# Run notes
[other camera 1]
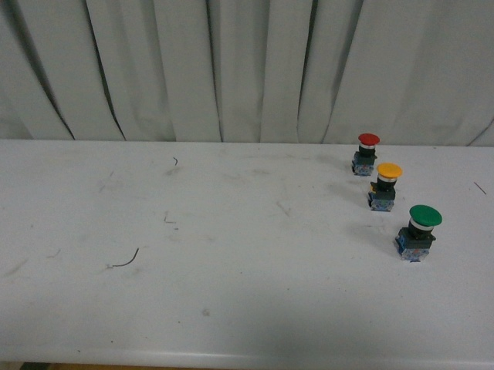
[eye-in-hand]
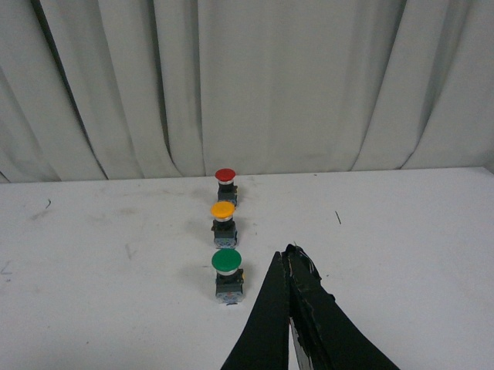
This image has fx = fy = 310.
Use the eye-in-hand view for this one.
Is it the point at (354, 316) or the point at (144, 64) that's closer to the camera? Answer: point at (354, 316)
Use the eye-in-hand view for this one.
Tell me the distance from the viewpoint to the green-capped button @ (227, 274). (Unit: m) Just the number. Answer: 0.387
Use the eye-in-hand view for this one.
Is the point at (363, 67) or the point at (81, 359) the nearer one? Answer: point at (81, 359)
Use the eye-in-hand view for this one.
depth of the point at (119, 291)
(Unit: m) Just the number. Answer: 0.452
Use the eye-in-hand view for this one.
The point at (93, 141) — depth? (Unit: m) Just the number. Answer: 0.636
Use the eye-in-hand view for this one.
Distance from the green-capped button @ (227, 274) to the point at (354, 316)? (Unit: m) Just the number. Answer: 0.180
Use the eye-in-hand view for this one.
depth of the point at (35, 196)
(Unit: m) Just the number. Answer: 0.670
